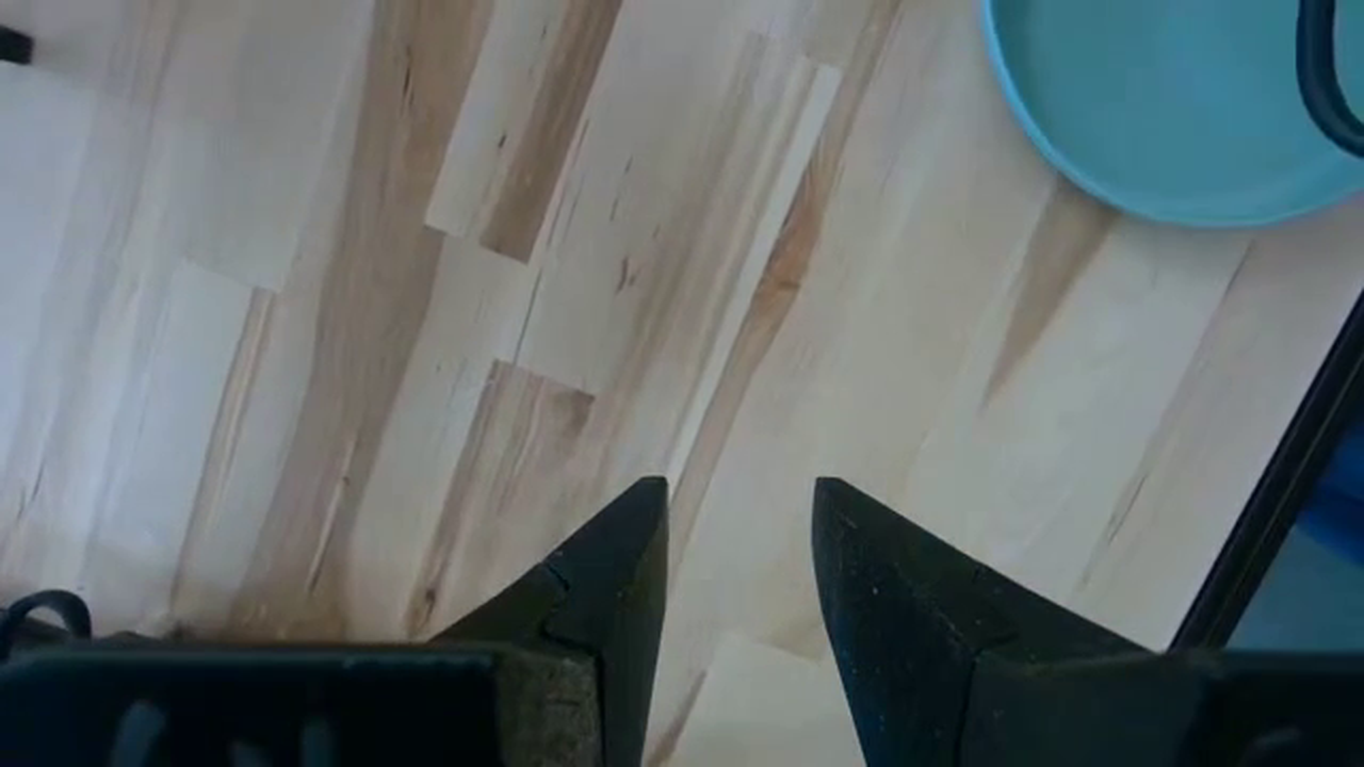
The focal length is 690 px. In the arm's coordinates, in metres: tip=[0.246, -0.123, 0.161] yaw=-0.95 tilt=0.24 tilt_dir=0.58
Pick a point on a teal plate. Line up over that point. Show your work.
Teal plate: pixel (1147, 84)
Spot straight below the gripper: (710, 390)
Error right in the picture ≈ 0.168 m
Error up in the picture ≈ 0.117 m
Picture right, in the arm's axes = (cos(yaw), sin(yaw)) = (cos(-0.95), sin(-0.95)) = (0.582, -0.813)
Picture up, in the arm's axes = (-sin(yaw), cos(yaw)) = (0.813, 0.582)
Move = error right × picture right + error up × picture up = 0.168 × (0.582, -0.813) + 0.117 × (0.813, 0.582) = (0.193, -0.068) m
Goal = tip + move = (0.246, -0.123) + (0.193, -0.068) = (0.439, -0.191) m
Distance to move = √(0.193² + (-0.068)²) = 0.205 m
Lined up before the move (within 0.02 m)? 0.205 ≥ 0.02, so no
